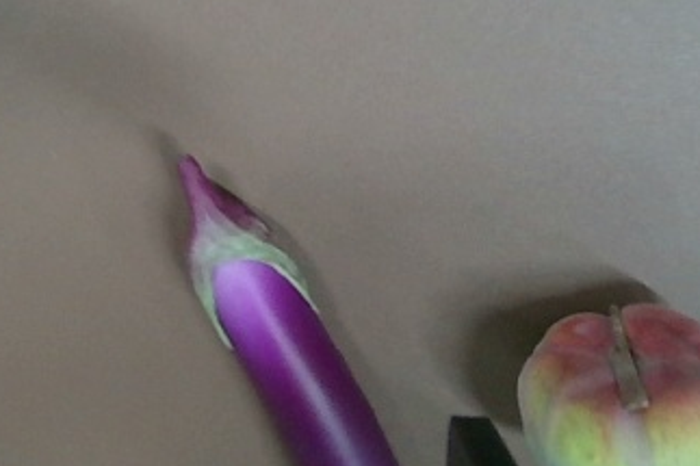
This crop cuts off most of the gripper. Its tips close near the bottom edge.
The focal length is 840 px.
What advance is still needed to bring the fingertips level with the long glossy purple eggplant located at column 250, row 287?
5.3in
